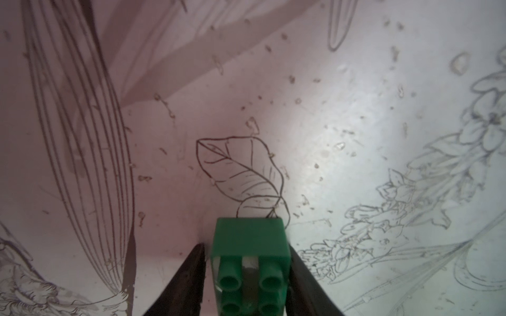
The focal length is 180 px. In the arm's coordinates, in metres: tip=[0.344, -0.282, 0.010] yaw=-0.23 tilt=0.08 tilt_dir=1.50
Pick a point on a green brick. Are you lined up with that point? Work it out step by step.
Green brick: at (251, 237)
Spot straight below the gripper: (245, 255)
Gap right in the picture ≈ 0.003 m
Gap up in the picture ≈ 0.021 m
Picture right, in the arm's axes = (cos(yaw), sin(yaw)) = (cos(-0.23), sin(-0.23)) = (0.974, -0.228)
Picture up, in the arm's axes = (-sin(yaw), cos(yaw)) = (0.228, 0.974)
Move = gap right × picture right + gap up × picture up = 0.003 × (0.974, -0.228) + 0.021 × (0.228, 0.974) = (0.008, 0.020) m
New position = tip + move = (0.344, -0.282) + (0.008, 0.020) = (0.352, -0.262) m
Length of the move = √(0.008² + 0.020²) = 0.022 m
Lined up (within 0.02 m)? 0.022 ≥ 0.02, so no
